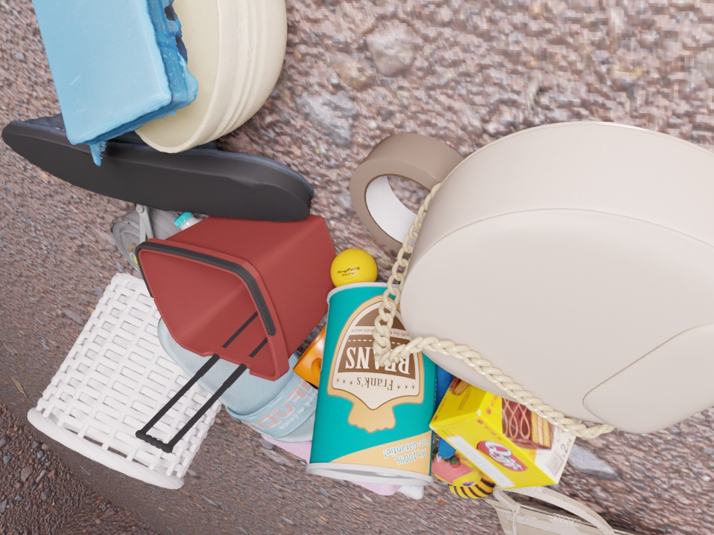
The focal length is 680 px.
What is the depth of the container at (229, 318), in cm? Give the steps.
Opposite edges: (288, 221), (288, 442)
True span ≈ 18.5 cm
Span in the image = 442 - 221 = 221 px
Distance from the camera = focal length × true span / span in the image = 680 × 18.5 / 221 = 56.9 cm
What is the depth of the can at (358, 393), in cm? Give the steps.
Opposite edges: (383, 283), (363, 480)
True span ≈ 16.2 cm
Span in the image = √((383 - 363)² + (480 - 283)²) = 198 px
Distance from the camera = focal length × true span / span in the image = 680 × 16.2 / 198 = 55.6 cm
